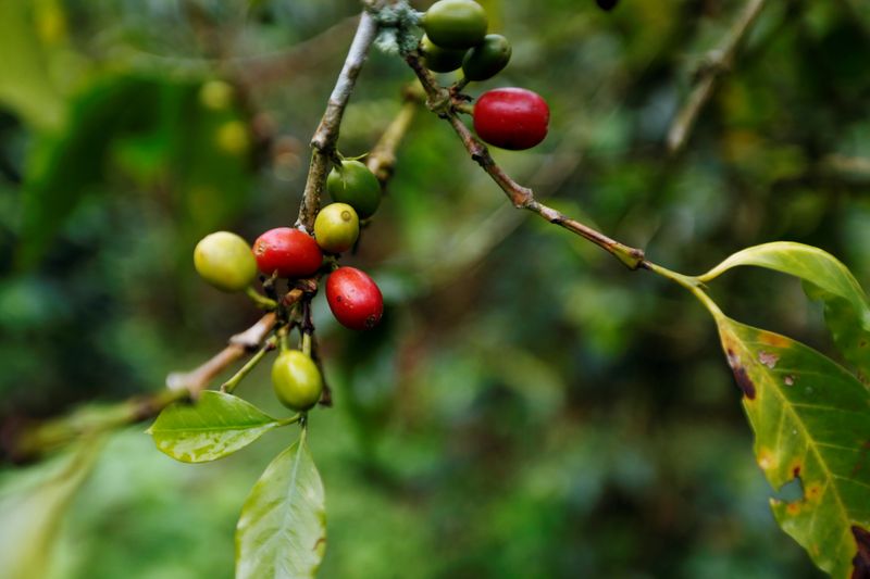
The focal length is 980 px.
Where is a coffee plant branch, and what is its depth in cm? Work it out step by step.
Pixel: (502, 178)
Edges: (405, 59), (644, 267)
Size in pixels = √((644 - 405)² + (267 - 59)²) = 317 px
Real size ≈ 6.6 cm
Distance = focal length × real size / size in pixels = 980 × 6.6 / 317 = 20.4 cm
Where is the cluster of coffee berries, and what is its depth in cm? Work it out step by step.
Pixel: (305, 264)
Edges: (278, 399), (342, 160)
Size in pixels = √((342 - 278)² + (399 - 160)²) = 247 px
Real size ≈ 5.2 cm
Distance = focal length × real size / size in pixels = 980 × 5.2 / 247 = 20.6 cm
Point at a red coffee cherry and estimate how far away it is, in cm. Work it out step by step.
Pixel: (511, 118)
Edges: (474, 114), (548, 122)
Size in pixels = √((548 - 474)² + (122 - 114)²) = 74 px
Real size ≈ 1.6 cm
Distance = focal length × real size / size in pixels = 980 × 1.6 / 74 = 21.2 cm
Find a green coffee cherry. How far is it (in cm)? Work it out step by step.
Pixel: (225, 261)
Edges: (197, 243), (252, 280)
Size in pixels = √((252 - 197)² + (280 - 243)²) = 66 px
Real size ≈ 1.4 cm
Distance = focal length × real size / size in pixels = 980 × 1.4 / 66 = 20.8 cm
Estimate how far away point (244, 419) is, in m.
0.210
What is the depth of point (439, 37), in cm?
20.9
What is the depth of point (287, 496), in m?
0.203
